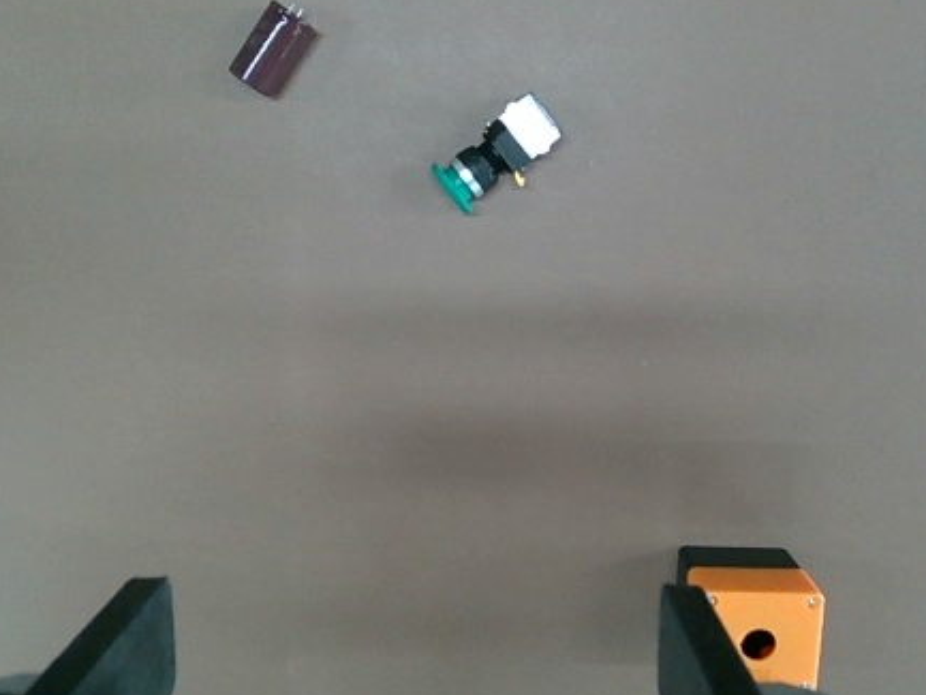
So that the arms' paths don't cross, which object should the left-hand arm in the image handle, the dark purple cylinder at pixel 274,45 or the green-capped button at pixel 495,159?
The dark purple cylinder

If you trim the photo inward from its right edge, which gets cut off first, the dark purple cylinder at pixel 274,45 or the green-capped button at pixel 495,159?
The green-capped button

